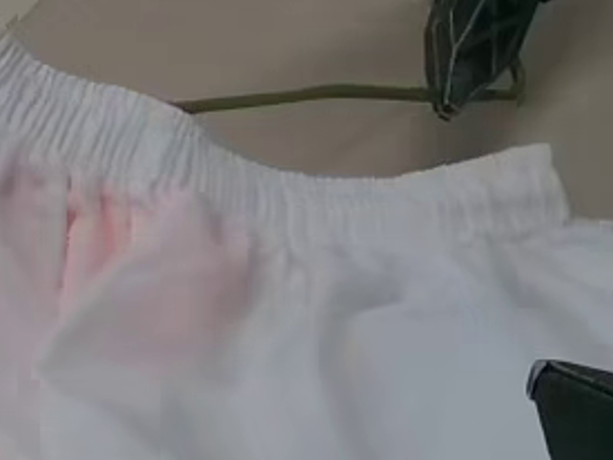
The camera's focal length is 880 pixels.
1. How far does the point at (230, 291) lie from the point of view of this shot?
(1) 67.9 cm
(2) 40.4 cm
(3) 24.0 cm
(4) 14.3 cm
3
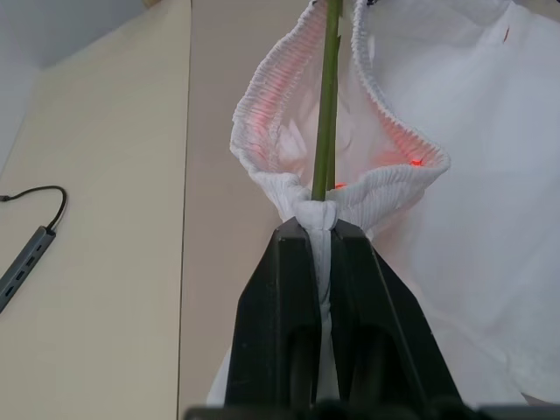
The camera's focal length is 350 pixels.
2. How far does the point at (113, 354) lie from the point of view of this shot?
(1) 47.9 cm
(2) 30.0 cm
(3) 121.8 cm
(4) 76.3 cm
2
